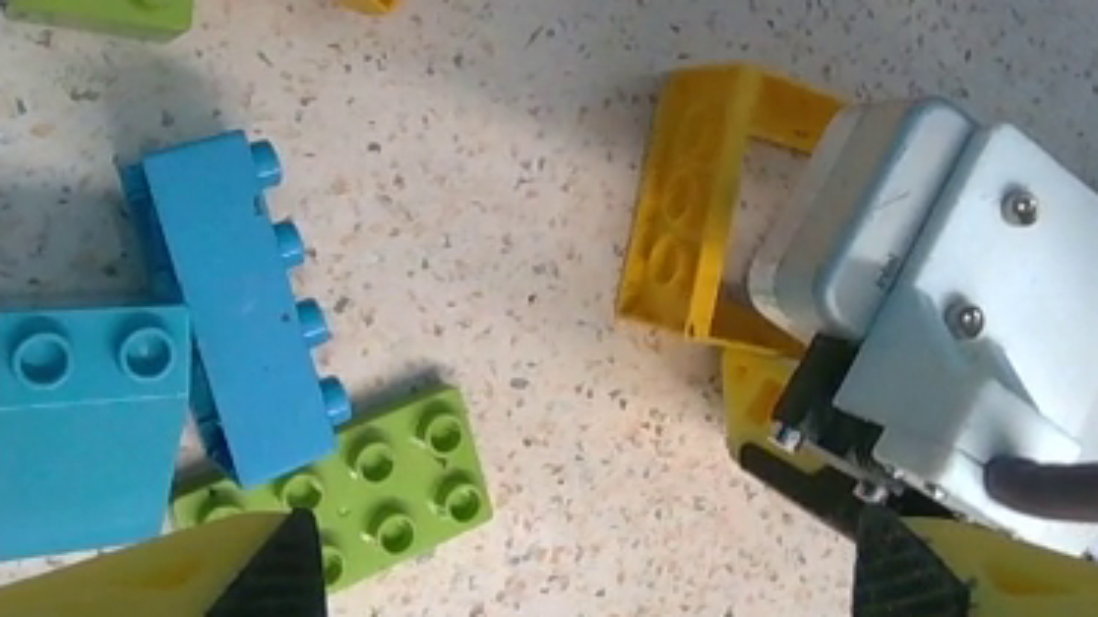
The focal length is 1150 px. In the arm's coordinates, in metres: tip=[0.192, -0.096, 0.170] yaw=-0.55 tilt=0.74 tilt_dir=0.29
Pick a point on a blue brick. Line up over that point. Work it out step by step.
Blue brick: pixel (237, 302)
Spot straight below the gripper: (213, 378)
Offset right in the picture: about 0.003 m
Offset up in the picture: about 0.014 m
Picture right, in the arm's axes = (cos(yaw), sin(yaw)) = (cos(-0.55), sin(-0.55)) = (0.853, -0.523)
Picture up, in the arm's axes = (-sin(yaw), cos(yaw)) = (0.523, 0.853)
Move = offset right * picture right + offset up * picture up = 0.003 * (0.853, -0.523) + 0.014 * (0.523, 0.853) = (0.010, 0.010) m
New position = tip + move = (0.192, -0.096) + (0.010, 0.010) = (0.202, -0.086) m
Distance to move = sqrt(0.010^2 + 0.010^2) = 0.014 m
Lined up before moving (within 0.02 m)? 0.014 < 0.02, so yes
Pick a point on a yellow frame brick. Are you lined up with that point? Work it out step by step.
Yellow frame brick: pixel (701, 199)
Spot straight below the gripper: (213, 378)
Offset right in the picture: about 0.108 m
Offset up in the picture: about 0.033 m
Picture right, in the arm's axes = (cos(yaw), sin(yaw)) = (cos(-0.55), sin(-0.55)) = (0.853, -0.523)
Picture up, in the arm's axes = (-sin(yaw), cos(yaw)) = (0.523, 0.853)
Move = offset right * picture right + offset up * picture up = 0.108 * (0.853, -0.523) + 0.033 * (0.523, 0.853) = (0.109, -0.028) m
New position = tip + move = (0.192, -0.096) + (0.109, -0.028) = (0.301, -0.124) m
Distance to move = sqrt(0.109^2 + (-0.028)^2) = 0.113 m
Lined up (within 0.02 m)? 0.113 >= 0.02, so no
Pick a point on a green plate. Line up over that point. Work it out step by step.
Green plate: pixel (355, 479)
Spot straight below the gripper: (213, 378)
Offset right in the picture: about 0.035 m
Offset up in the picture: about -0.026 m
Picture right, in the arm's axes = (cos(yaw), sin(yaw)) = (cos(-0.55), sin(-0.55)) = (0.853, -0.523)
Picture up, in the arm's axes = (-sin(yaw), cos(yaw)) = (0.523, 0.853)
Move = offset right * picture right + offset up * picture up = 0.035 * (0.853, -0.523) + (-0.026) * (0.523, 0.853) = (0.016, -0.040) m
New position = tip + move = (0.192, -0.096) + (0.016, -0.040) = (0.208, -0.136) m
Distance to move = sqrt(0.016^2 + (-0.040)^2) = 0.043 m
Lined up before moving (within 0.02 m)? 0.043 >= 0.02, so no
